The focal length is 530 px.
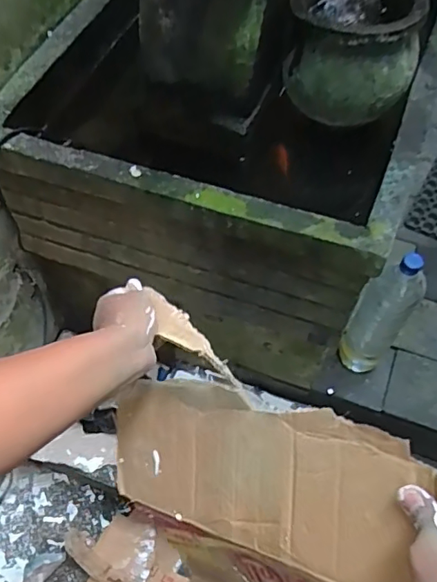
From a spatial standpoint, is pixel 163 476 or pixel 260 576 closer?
pixel 260 576

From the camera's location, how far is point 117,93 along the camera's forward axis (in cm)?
93.9

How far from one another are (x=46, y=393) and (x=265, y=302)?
0.496 meters

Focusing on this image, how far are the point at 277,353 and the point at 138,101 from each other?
0.493 meters

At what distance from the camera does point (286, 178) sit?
92.5cm

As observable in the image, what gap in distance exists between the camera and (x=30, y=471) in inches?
46.49

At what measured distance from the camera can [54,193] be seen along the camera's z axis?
2.690 ft

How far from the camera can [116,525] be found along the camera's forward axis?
3.665 feet

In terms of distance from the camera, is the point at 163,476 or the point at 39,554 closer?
the point at 163,476

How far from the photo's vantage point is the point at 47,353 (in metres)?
0.450

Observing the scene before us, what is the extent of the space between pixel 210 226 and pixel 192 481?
1.171ft

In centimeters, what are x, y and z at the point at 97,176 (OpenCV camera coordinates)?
(-16.8, -15.3, 75.2)

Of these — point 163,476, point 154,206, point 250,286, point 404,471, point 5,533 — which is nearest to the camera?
point 404,471

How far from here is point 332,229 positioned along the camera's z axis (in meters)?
0.692

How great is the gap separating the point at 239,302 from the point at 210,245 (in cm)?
13.9

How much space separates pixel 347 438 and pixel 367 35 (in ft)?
1.957

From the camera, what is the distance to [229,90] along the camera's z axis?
32.22 inches

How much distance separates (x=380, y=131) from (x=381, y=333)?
1.131 ft

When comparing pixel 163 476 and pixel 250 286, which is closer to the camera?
pixel 163 476

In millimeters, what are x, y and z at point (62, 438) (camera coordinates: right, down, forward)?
(-334, 319, 1086)

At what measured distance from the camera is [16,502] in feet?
3.736

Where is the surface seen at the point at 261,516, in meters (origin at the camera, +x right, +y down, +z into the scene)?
(0.038, 0.200, 0.446)

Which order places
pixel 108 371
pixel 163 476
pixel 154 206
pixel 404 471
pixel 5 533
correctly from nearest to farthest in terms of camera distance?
pixel 404 471 → pixel 108 371 → pixel 163 476 → pixel 154 206 → pixel 5 533
